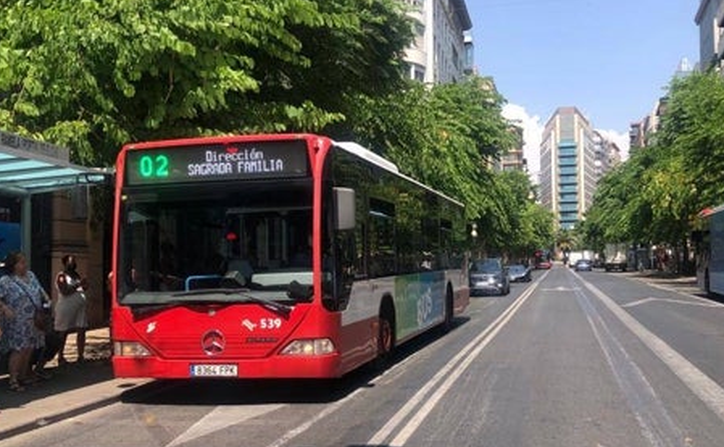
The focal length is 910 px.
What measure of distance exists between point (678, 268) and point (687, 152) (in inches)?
1555

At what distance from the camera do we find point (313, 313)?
10081mm

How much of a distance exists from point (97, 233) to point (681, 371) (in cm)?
1426

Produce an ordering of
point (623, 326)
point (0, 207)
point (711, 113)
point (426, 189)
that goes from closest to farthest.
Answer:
point (0, 207), point (426, 189), point (623, 326), point (711, 113)

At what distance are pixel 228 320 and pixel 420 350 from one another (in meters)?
6.24

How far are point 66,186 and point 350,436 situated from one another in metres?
6.05

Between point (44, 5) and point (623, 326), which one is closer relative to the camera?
point (44, 5)

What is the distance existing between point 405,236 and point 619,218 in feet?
197

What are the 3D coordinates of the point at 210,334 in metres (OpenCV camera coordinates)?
(-1.69, 1.24, 10.28)

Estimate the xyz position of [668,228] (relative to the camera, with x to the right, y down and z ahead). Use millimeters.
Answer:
(20071, 317, 59457)

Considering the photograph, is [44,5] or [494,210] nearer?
[44,5]

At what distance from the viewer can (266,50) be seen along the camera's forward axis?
1367cm

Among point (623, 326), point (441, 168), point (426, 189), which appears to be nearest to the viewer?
point (426, 189)

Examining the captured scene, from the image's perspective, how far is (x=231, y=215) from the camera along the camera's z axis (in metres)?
10.6

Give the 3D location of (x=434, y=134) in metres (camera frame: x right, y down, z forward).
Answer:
(2.50, -3.06, 31.33)

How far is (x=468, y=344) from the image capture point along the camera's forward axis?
54.6 ft

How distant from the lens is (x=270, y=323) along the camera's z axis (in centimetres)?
1015

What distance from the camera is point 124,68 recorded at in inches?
451

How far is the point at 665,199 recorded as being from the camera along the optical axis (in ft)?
166

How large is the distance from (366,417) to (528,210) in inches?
2341

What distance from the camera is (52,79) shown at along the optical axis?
11.4 m

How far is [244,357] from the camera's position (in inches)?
402

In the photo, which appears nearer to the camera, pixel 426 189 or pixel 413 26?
pixel 426 189
